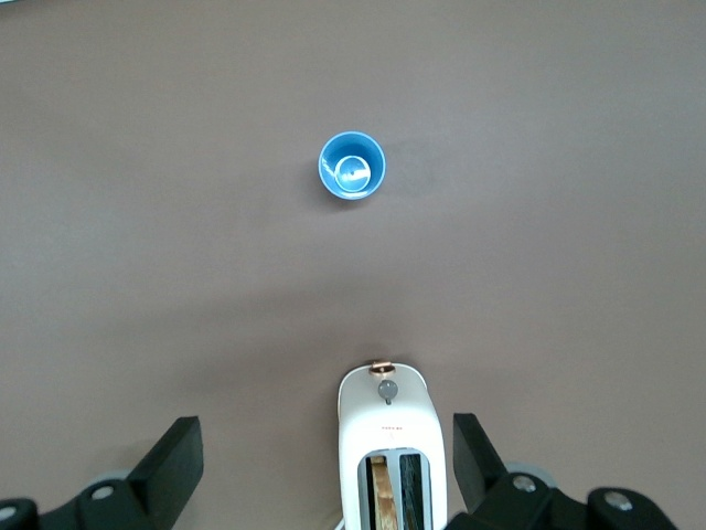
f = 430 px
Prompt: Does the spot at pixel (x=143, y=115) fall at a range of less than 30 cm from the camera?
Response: no

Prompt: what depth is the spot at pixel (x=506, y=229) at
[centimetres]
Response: 64.3 cm

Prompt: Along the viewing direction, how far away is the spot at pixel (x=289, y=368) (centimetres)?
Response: 67.5 cm

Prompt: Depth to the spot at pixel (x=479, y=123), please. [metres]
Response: 0.626 m

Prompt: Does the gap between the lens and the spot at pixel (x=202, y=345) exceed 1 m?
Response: no

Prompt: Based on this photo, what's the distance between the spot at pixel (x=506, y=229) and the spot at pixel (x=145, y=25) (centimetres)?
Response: 61.0 cm

